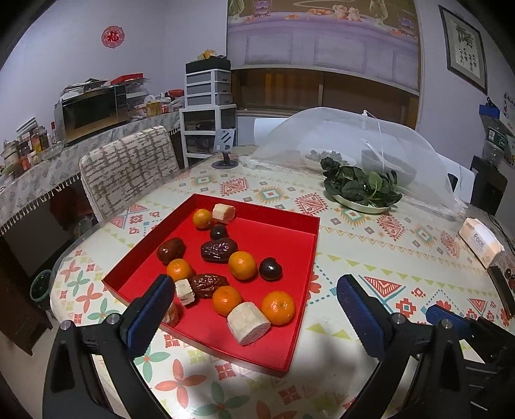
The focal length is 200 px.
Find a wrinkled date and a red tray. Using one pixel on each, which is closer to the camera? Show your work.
Wrinkled date: pixel (215, 250), depth: about 25.6 cm
Red tray: pixel (265, 231), depth: about 32.6 cm
Depths: 25.6 < 32.6
Closer to the camera: wrinkled date
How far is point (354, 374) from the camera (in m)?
0.137
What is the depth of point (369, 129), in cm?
50.5
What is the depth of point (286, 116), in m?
1.427
